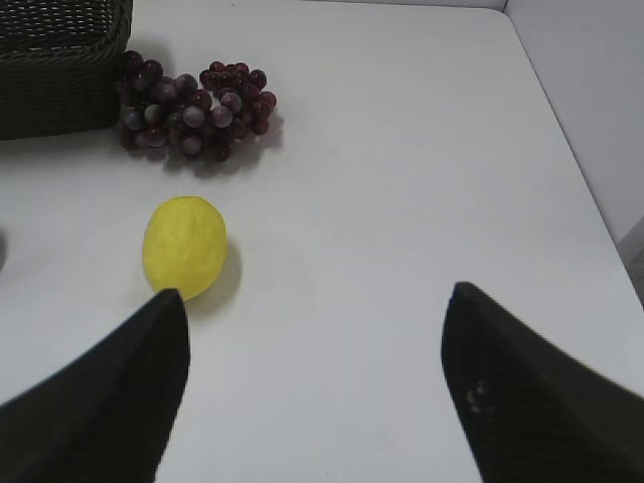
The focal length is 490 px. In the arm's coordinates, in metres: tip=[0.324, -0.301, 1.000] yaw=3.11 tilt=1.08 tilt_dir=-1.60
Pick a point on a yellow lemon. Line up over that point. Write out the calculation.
Yellow lemon: at (185, 245)
Spot straight below the gripper: below the picture
Gap right in the picture ≈ -0.086 m
Gap up in the picture ≈ 0.139 m
Picture right, in the arm's axes = (cos(yaw), sin(yaw)) = (cos(3.11), sin(3.11)) = (-1.000, 0.032)
Picture up, in the arm's axes = (-sin(yaw), cos(yaw)) = (-0.032, -1.000)
Move = gap right × picture right + gap up × picture up = -0.086 × (-1.000, 0.032) + 0.139 × (-0.032, -1.000) = (0.082, -0.142) m
New position = tip + move = (0.324, -0.301) + (0.082, -0.142) = (0.406, -0.443) m
Distance to move = √(0.082² + (-0.142)²) = 0.164 m
Lined up before the move (within 0.02 m)? 0.164 ≥ 0.02, so no
